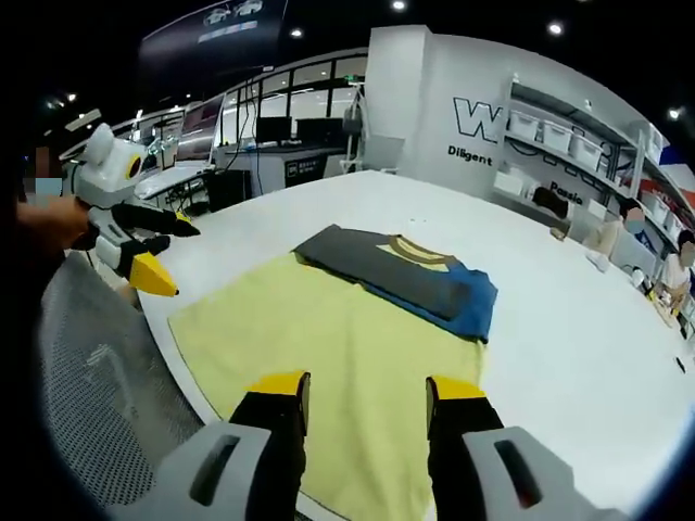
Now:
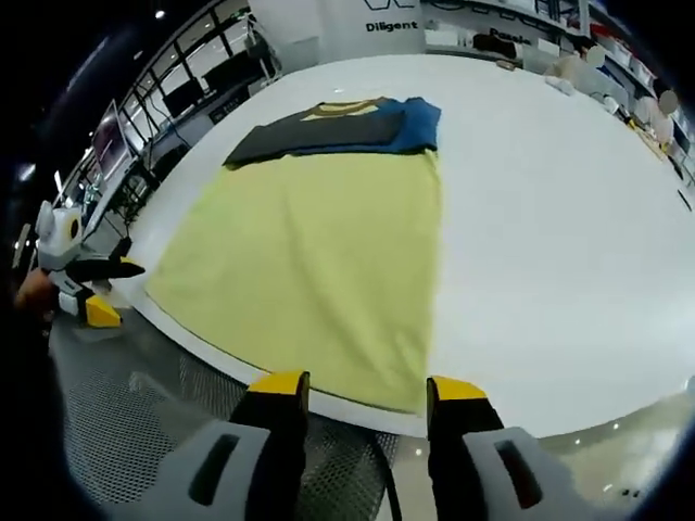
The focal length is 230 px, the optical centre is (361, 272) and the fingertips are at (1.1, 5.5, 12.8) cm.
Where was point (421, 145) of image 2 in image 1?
[476, 336]
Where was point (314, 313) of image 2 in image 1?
[348, 451]
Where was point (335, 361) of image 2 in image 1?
[352, 493]
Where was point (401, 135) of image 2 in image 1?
[462, 314]
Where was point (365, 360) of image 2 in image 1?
[380, 498]
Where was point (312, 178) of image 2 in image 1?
[376, 327]
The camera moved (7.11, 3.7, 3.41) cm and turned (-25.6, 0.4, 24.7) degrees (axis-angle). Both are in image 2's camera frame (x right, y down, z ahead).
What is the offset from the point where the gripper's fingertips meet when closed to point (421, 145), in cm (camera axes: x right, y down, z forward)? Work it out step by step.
Match in image 1: (476, 336)
Lens distortion: too large to triangulate
Estimated depth ≈ 21.5 cm
Right of the camera ≈ 6.6 cm
Down from the camera ≈ -13.7 cm
Offset = (right, down, depth) - fingertips = (6.6, -13.7, 21.5) - (1.1, 5.5, 12.8) = (5.5, -19.2, 8.7) cm
Would closing now pinch that exact spot? no
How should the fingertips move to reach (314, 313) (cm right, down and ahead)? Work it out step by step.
Match in image 1: (348, 451)
Lens distortion: too large to triangulate
Estimated depth ≈ 16.1 cm
Right of the camera = (x - centre x) × depth / focal length = (314 - 361) × 16.1 / 230 = -3.3 cm
Down from the camera = (y - centre y) × depth / focal length = (313 - 272) × 16.1 / 230 = 2.9 cm
Offset = (right, down, depth) - fingertips = (-3.3, 2.9, 16.1) - (1.1, 5.5, 12.8) = (-4.4, -2.6, 3.3) cm
Would closing now pinch that exact spot? no
